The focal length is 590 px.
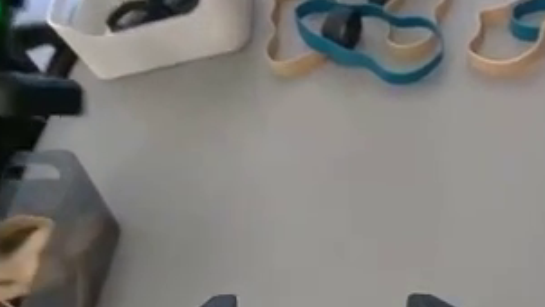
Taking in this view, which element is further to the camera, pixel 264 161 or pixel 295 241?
pixel 264 161

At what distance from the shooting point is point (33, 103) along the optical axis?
326mm

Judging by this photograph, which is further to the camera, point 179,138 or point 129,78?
point 129,78

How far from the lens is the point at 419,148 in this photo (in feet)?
1.516

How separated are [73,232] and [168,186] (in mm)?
100

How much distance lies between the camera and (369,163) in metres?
0.467

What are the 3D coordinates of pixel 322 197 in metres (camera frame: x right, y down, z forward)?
(0.039, 0.036, 0.459)

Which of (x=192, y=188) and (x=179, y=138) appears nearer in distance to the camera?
(x=192, y=188)

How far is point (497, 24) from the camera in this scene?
0.523 m

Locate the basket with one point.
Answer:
(74, 226)

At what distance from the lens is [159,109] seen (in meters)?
0.582

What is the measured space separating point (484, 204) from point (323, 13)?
0.260m

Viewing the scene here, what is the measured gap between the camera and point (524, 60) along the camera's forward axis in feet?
1.574

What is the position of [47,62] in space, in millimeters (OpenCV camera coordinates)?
(-249, -99, 657)

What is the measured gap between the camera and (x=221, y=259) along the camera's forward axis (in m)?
0.448

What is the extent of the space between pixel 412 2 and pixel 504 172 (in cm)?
21.3

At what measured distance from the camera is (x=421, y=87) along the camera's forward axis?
1.651 ft

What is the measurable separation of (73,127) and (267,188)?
0.795 ft
